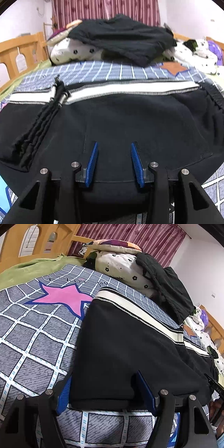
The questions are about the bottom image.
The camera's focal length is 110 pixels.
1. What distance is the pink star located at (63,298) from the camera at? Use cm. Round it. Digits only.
20
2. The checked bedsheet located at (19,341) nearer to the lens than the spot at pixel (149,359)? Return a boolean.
True
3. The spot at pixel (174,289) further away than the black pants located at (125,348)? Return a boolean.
True
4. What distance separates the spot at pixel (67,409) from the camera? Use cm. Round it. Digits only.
7
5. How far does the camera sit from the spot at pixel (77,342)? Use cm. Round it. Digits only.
13
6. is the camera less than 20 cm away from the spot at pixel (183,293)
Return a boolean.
False
